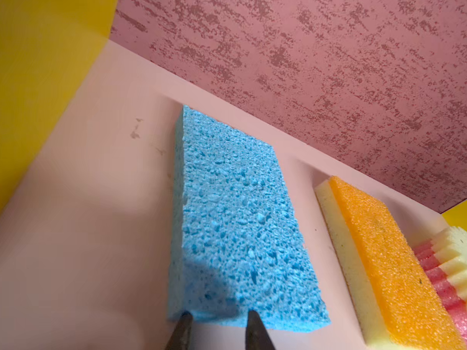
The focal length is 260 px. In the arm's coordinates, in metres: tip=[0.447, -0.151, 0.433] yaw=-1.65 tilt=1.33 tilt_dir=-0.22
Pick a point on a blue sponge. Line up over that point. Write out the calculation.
Blue sponge: at (241, 267)
Going straight down, the gripper lands at: (217, 328)
Error right in the picture: about 0.011 m
Error up in the picture: about 0.024 m
Picture right, in the arm's axes = (cos(yaw), sin(yaw)) = (cos(-1.65), sin(-1.65)) = (-0.079, -0.997)
Picture up, in the arm's axes = (-sin(yaw), cos(yaw)) = (0.997, -0.079)
Move = error right * picture right + error up * picture up = 0.011 * (-0.079, -0.997) + 0.024 * (0.997, -0.079) = (0.023, -0.013) m
Target = tip + move = (0.447, -0.151) + (0.023, -0.013) = (0.470, -0.164) m
Distance to move = sqrt(0.023^2 + (-0.013)^2) = 0.026 m
Lined up already (within 0.02 m)? 0.026 >= 0.02, so no
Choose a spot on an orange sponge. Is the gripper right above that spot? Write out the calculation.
Orange sponge: at (405, 321)
Going straight down, the gripper lands at: (217, 328)
Error right in the picture: about 0.118 m
Error up in the picture: about 0.020 m
Picture right, in the arm's axes = (cos(yaw), sin(yaw)) = (cos(-1.65), sin(-1.65)) = (-0.079, -0.997)
Picture up, in the arm's axes = (-sin(yaw), cos(yaw)) = (0.997, -0.079)
Move = error right * picture right + error up * picture up = 0.118 * (-0.079, -0.997) + 0.020 * (0.997, -0.079) = (0.011, -0.119) m
Target = tip + move = (0.447, -0.151) + (0.011, -0.119) = (0.458, -0.270) m
Distance to move = sqrt(0.011^2 + (-0.119)^2) = 0.120 m
Lined up (within 0.02 m)? 0.120 >= 0.02, so no
